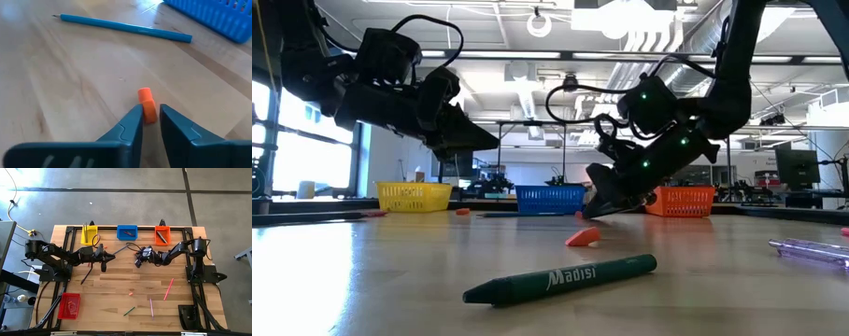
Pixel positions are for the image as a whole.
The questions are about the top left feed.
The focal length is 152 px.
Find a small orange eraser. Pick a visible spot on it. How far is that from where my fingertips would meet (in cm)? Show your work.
Where the fingertips would meet: pixel (153, 110), depth ≈ 10.9 cm
Small orange eraser: pixel (147, 103), depth ≈ 10.4 cm
Forward = object depth - fingertip depth = 10.4 - 10.9 = -0.5 cm
Right of the fingertips ≈ -0.4 cm
Down from the fingertips ≈ -0.5 cm
Distance = √(forward² + right² + down²) = √((-0.5)² + (-0.4)² + (-0.5)²) = 0.8 cm
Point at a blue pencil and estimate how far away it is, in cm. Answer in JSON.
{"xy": [126, 27], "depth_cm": 16.7}
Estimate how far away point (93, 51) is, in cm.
15.2
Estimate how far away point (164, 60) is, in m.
0.140
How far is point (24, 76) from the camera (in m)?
0.137
